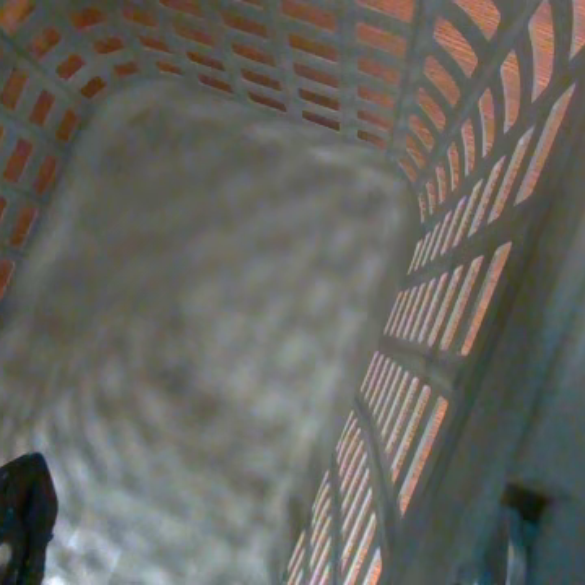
> If I want the jaws centered on the grey basket at (566, 229) vertically in the wrist view, how far up or down do I go? Answer in a sentence.
That's 48 mm up, gripper frame.
> How far apart sideways are the gripper tips and the grey basket at (566, 229), and in what direction? Tell me briefly.
Should be 36 mm to the right.
> Report the depth value at the grey basket at (566, 229). Tell me briefly.
Close to 73 mm.
